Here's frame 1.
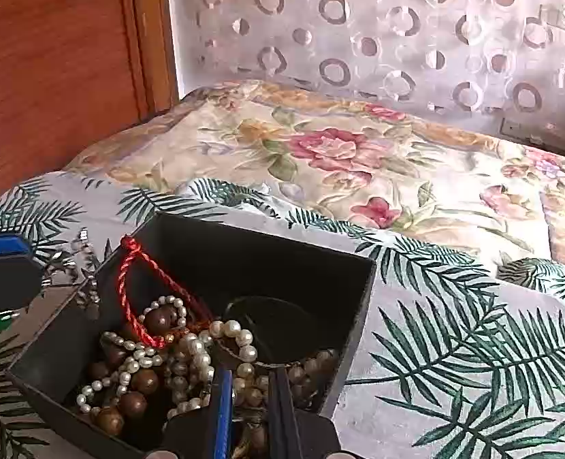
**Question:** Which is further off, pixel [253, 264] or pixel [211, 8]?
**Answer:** Pixel [211, 8].

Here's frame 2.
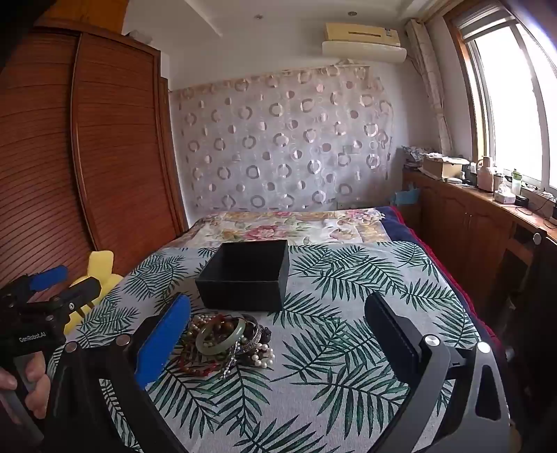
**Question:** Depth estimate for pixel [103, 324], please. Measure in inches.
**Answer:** 10.7 inches.

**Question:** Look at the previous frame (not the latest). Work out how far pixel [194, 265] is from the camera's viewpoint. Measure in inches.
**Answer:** 9.2 inches.

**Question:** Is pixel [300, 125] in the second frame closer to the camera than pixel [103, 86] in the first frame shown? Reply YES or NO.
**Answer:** NO.

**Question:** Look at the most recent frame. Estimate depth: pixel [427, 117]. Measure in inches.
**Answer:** 62.9 inches.

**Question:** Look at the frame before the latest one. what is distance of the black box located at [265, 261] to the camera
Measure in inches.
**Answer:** 8.5 inches.

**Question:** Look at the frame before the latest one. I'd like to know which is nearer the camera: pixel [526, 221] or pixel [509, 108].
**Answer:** Pixel [526, 221].

